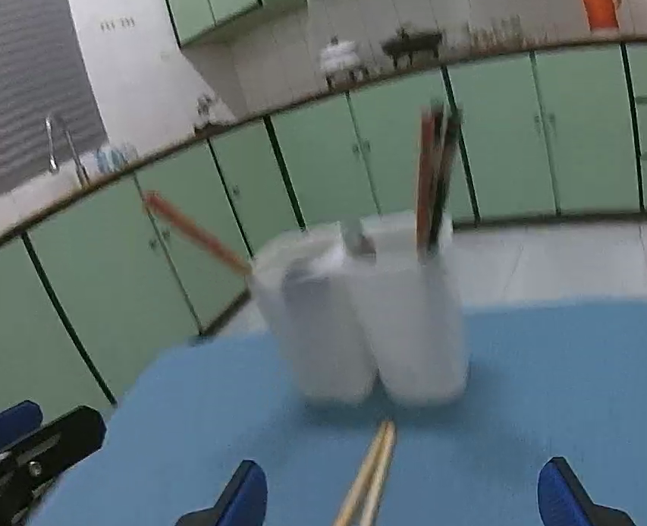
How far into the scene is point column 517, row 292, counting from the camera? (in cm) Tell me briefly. Point column 517, row 292 is at a depth of 141.6 centimetres.
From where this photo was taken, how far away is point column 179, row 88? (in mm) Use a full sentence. Point column 179, row 88 appears at a camera distance of 2516 millimetres.
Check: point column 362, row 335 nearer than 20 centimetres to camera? No.
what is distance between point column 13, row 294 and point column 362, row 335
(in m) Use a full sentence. In the real scene, point column 13, row 294 and point column 362, row 335 are separated by 1.363 metres, point to point.
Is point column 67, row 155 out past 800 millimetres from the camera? Yes.
